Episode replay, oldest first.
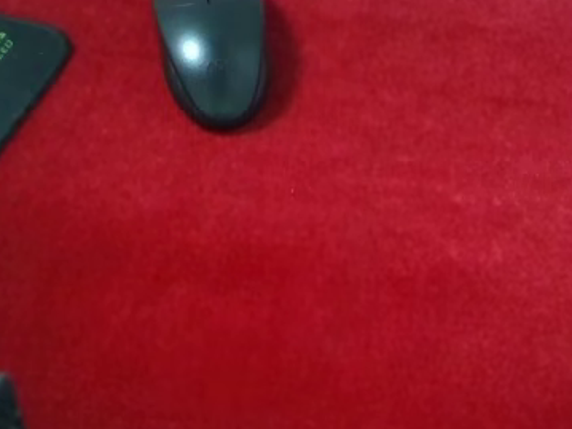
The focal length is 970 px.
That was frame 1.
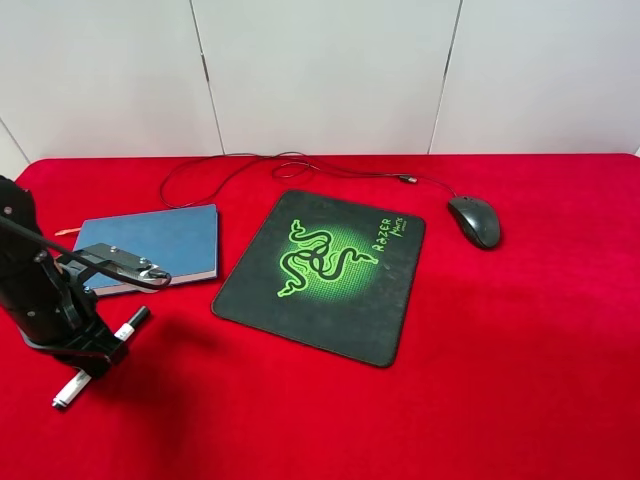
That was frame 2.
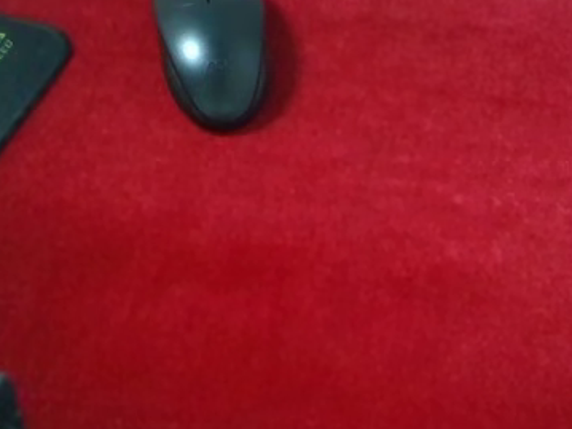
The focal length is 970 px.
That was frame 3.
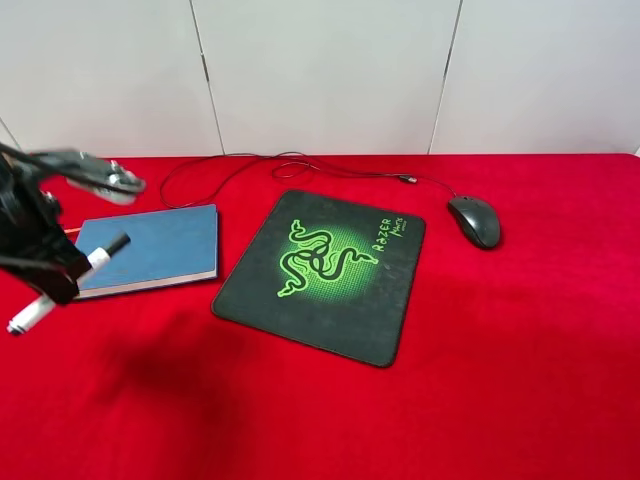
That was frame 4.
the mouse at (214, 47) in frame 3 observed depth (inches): 18.8
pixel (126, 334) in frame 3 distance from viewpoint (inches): 16.4
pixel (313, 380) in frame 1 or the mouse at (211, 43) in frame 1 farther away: mouse at (211, 43) in frame 1
